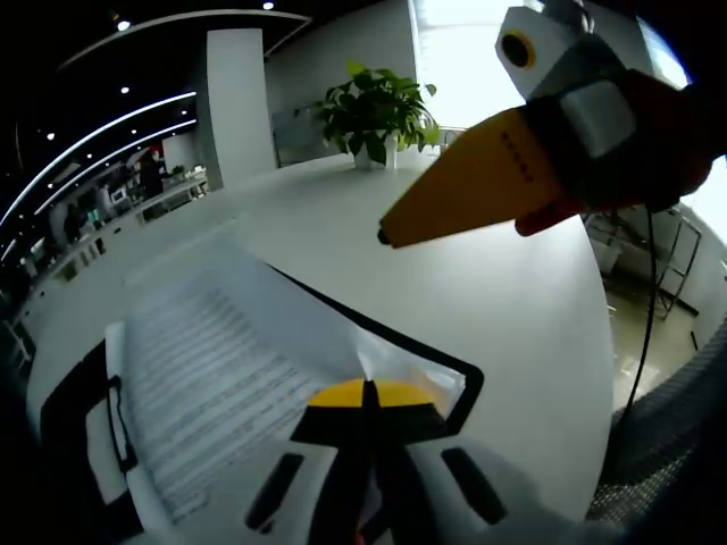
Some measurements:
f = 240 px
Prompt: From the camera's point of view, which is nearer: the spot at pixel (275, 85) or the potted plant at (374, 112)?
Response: The potted plant at (374, 112)

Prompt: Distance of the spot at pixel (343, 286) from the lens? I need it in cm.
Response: ~20.8 cm

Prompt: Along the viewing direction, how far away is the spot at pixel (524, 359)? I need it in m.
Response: ~0.125 m

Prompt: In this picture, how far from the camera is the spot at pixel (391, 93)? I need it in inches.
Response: ~21.3 in

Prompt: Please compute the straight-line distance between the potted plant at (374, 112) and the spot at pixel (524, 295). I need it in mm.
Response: ~540 mm

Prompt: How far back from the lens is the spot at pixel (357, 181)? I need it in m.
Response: ~0.559 m

